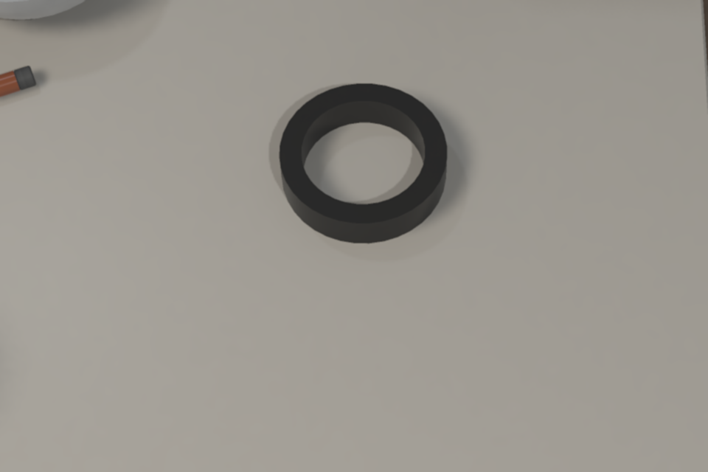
Q1. What depth does the camera see the spot at column 299, row 172 at, in inches?
A1. Estimated at 34.7in.

Q2. what is distance of the spot at column 319, row 201 to the camera
(in inches)
A2. I'd estimate 34.2in.

Q3. Tell me the distance from the viewpoint to the spot at column 471, row 204. (in inches)
A3. I'd say 35.2in.

Q4. the depth at the spot at column 310, row 142, in inches?
A4. Around 35.9in.

